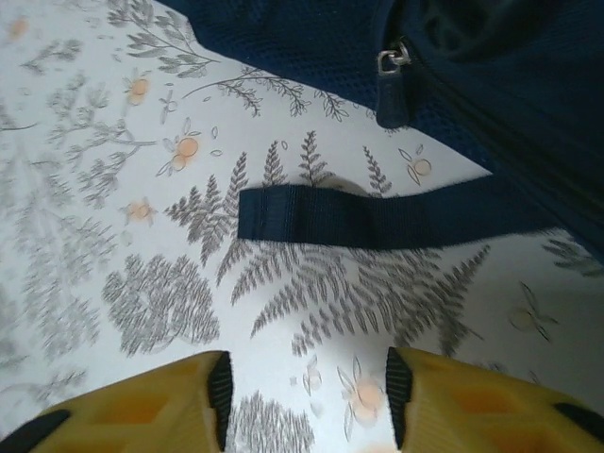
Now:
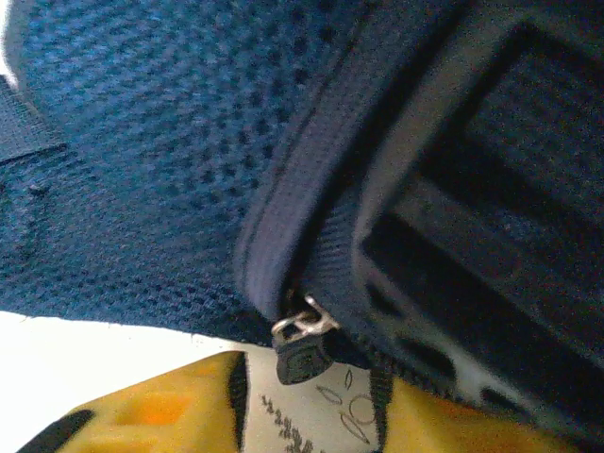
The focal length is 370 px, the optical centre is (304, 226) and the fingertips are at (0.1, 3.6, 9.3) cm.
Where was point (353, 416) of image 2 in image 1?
[415, 169]
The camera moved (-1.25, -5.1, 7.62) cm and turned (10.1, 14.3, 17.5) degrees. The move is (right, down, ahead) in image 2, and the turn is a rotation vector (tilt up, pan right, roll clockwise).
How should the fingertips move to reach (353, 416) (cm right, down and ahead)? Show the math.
In image 1: (415, 169)
Lens distortion: small
Without the rotation = (415, 169) rotated by (-10.1, -14.3, -17.5) degrees = (308, 219)
Shift in y = 219 - 416 = -197 px
Pixels from centre = 219 - 226 = -7 px
Depth = (focal length · move down - pixels from centre · move ahead) / shift = (370 · (-5.1) - (-7) · 7.62) / (-197) = (-1887 - (-53.34)) / (-197) = -1833.66 / (-197) = 9.3 cm
Right of the camera = (x - centre x) · depth / focal length = (353 - 304) · 9.3 / 370 = 1.2 cm
Down from the camera = (y - centre y) · depth / focal length = (416 - 226) · 9.3 / 370 = 4.8 cm
Offset = (right, down, depth) - fingertips = (1.2, 4.8, 9.3) - (0.1, 3.6, 9.3) = (1.1, 1.2, 0.0) cm
Is that point where the fingertips would close? maybe
